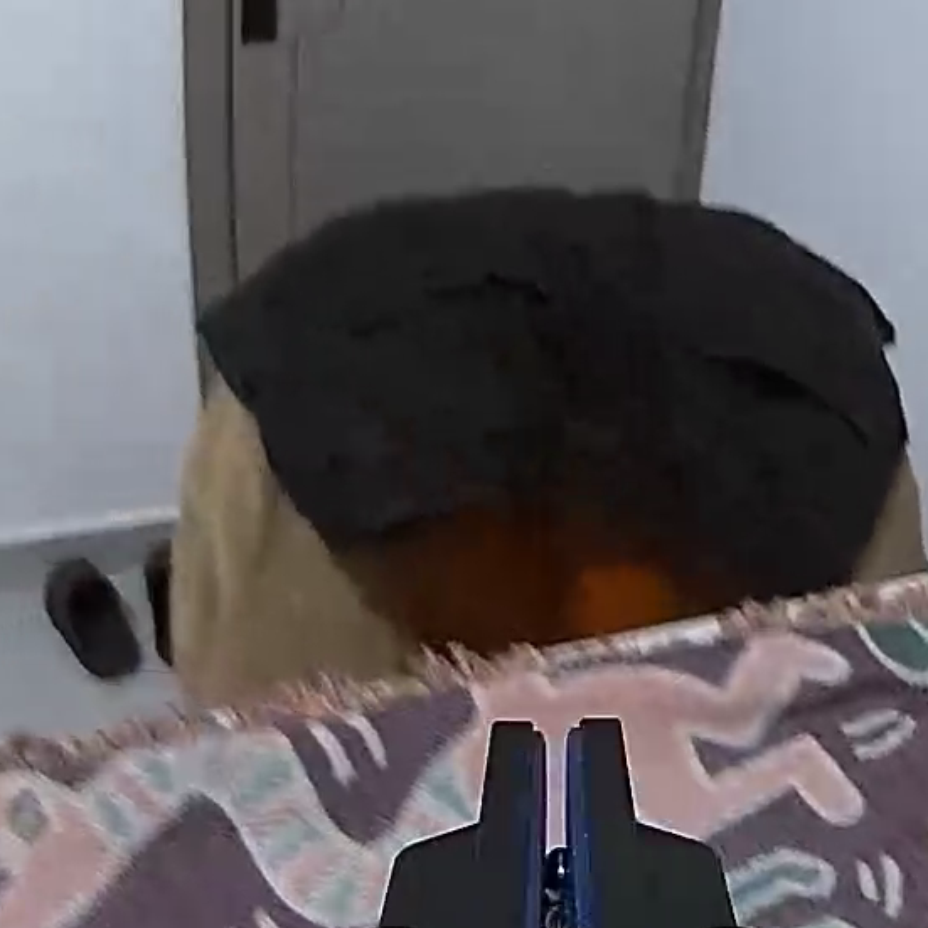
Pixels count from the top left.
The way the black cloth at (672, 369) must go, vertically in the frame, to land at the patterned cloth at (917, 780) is down.
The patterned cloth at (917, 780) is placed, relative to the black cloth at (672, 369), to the right in this shot.
